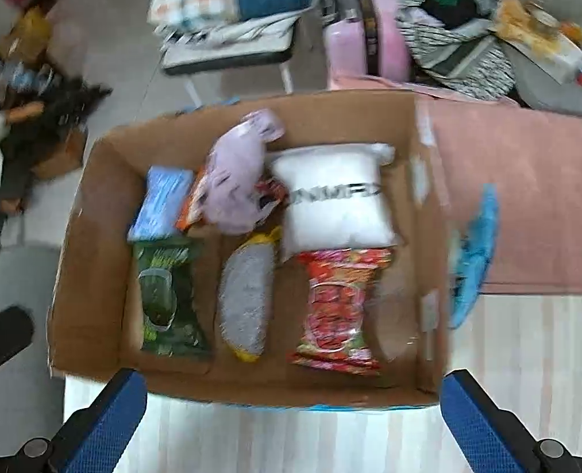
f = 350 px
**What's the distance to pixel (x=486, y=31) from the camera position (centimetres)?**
81.2

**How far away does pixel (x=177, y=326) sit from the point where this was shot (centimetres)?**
33.0

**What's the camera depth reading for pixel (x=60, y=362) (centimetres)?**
27.8

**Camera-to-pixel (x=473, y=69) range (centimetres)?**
82.3

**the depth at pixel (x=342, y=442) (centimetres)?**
30.6

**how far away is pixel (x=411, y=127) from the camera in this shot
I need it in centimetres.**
32.8

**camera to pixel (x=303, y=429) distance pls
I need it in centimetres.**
31.8

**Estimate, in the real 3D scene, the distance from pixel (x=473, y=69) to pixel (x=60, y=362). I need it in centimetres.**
109.4

